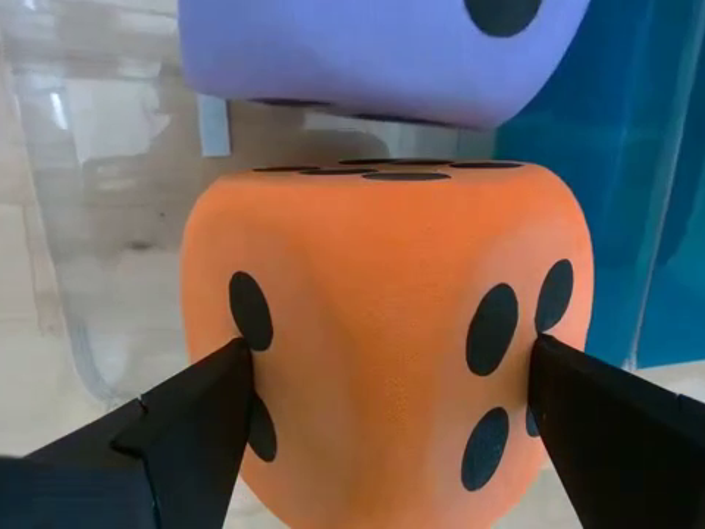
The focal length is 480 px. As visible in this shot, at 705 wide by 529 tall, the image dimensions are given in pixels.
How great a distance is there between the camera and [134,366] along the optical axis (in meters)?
0.176

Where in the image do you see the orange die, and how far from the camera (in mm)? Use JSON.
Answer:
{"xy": [382, 353], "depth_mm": 73}

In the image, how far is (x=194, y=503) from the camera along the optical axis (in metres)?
0.072

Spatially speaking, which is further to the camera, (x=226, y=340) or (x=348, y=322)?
(x=226, y=340)

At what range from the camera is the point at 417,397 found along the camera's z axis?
0.245 ft

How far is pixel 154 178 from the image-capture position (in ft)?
0.516

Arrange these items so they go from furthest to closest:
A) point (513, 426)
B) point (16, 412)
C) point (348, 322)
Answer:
point (16, 412) → point (513, 426) → point (348, 322)

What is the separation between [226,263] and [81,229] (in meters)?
0.090

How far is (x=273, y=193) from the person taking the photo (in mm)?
85

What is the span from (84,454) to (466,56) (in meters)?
0.087

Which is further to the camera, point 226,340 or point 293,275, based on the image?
point 226,340

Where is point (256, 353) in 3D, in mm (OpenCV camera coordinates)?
(-19, 17, 92)

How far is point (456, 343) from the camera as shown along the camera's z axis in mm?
76

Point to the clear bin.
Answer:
[59, 191]

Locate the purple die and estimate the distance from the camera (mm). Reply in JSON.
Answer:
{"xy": [367, 59], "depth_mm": 83}

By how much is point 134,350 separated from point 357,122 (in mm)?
117

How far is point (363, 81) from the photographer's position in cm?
8.5

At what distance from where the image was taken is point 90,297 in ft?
0.536

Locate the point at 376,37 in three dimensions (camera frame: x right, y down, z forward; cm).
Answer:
(0.4, -3.9, 8.1)

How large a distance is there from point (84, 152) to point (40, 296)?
0.171 feet
